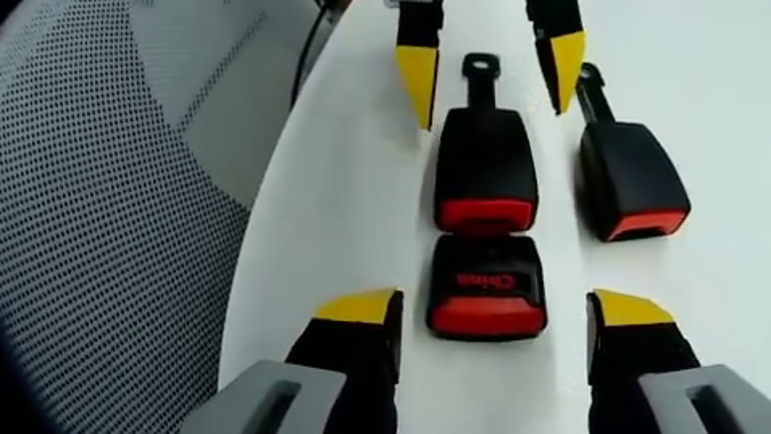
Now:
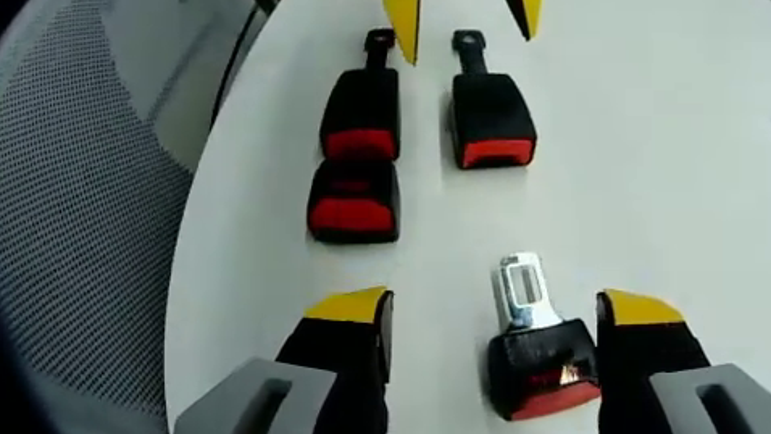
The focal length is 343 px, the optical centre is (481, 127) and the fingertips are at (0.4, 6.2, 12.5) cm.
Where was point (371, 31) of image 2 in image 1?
[469, 55]
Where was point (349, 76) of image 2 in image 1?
[454, 115]
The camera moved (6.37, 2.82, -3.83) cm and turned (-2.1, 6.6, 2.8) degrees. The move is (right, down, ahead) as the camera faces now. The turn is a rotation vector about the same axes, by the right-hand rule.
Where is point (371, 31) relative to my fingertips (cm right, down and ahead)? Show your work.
Match in image 1: (469, 55)
Lens distortion: too large to triangulate
Estimated depth ≈ 30.1 cm
Right of the camera ≈ -10.3 cm
Down from the camera ≈ -9.0 cm
From the fingertips = (right, down, depth) - fingertips = (-10.3, -9.0, 30.1) - (0.4, 6.2, 12.5) = (-10.7, -15.2, 17.6) cm
If I closed now, would that point be between the fingertips? no
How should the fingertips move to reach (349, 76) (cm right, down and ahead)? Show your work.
Match in image 1: (454, 115)
Lens distortion: too large to triangulate
Estimated depth ≈ 22.6 cm
Right of the camera ≈ -9.3 cm
Down from the camera ≈ -3.6 cm
From the fingertips = (right, down, depth) - fingertips = (-9.3, -3.6, 22.6) - (0.4, 6.2, 12.5) = (-9.7, -9.8, 10.1) cm
If I closed now, would that point be between the fingertips? no
